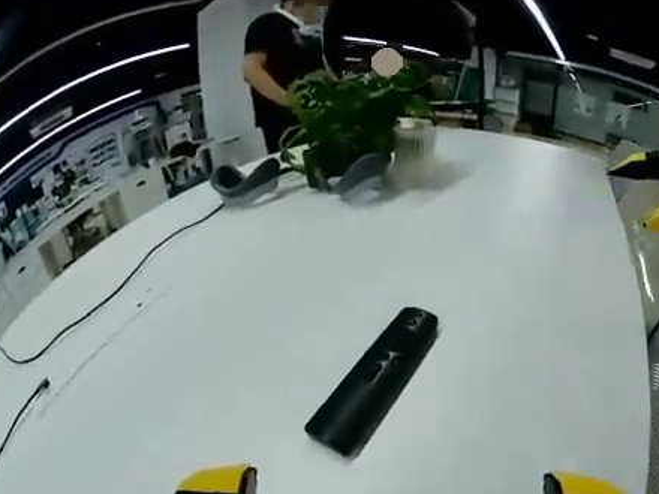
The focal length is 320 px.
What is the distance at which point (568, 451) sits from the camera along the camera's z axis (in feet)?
0.441

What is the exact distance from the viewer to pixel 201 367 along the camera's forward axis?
0.905 ft

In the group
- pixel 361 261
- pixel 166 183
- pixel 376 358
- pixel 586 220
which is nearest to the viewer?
pixel 376 358

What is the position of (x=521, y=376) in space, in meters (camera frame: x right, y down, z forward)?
(0.150, 0.099, 0.201)

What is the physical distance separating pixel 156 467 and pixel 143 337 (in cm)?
18.6

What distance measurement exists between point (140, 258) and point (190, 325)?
32.8 centimetres

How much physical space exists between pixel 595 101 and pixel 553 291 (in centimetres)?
621.8

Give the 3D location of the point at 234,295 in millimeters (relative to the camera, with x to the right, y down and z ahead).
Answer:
(-117, 54, 372)

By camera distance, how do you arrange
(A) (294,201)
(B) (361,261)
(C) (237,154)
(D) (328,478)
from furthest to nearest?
1. (C) (237,154)
2. (A) (294,201)
3. (B) (361,261)
4. (D) (328,478)

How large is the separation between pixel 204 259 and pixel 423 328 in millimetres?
363

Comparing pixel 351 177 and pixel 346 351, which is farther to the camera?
pixel 351 177

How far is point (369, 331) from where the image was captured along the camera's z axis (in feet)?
0.919

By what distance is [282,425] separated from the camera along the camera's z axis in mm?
208

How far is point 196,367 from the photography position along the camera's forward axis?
0.277 metres

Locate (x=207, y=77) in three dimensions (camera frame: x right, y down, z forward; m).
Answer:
(-1.353, -1.804, 2.808)

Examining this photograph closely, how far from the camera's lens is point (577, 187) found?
0.591m

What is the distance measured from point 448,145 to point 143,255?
94.0cm

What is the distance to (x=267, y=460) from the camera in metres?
0.184

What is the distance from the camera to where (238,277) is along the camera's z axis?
407 millimetres

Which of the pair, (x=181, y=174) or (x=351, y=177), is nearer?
(x=351, y=177)

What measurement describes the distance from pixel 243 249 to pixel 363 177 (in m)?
0.236

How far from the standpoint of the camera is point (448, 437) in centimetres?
17.3
